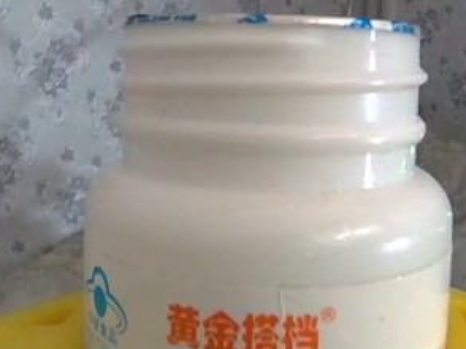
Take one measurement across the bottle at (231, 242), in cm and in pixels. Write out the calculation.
Actual size ≈ 4.0 cm
Edge pixels: (84, 242), (452, 242)
Apparent size = 452 - 84 = 368 px
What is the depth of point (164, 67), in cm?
6.2
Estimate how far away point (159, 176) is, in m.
0.062
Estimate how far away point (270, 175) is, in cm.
5.9
